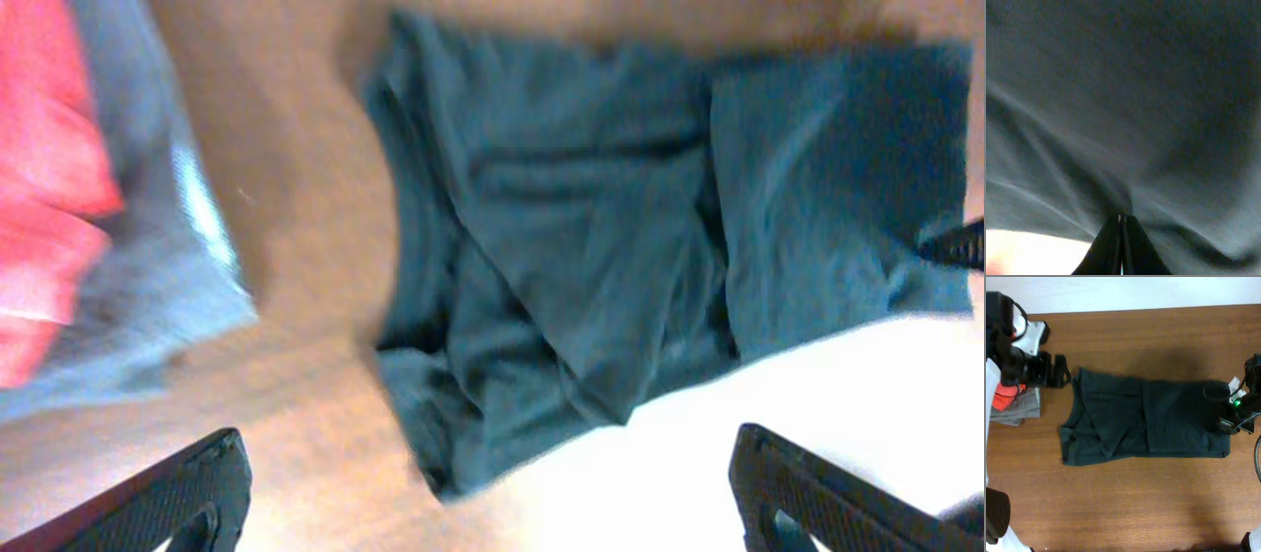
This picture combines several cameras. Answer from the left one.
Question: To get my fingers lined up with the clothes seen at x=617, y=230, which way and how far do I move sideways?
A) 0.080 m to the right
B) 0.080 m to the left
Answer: A

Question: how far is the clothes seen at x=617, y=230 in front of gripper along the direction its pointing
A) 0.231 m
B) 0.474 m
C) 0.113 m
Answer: A

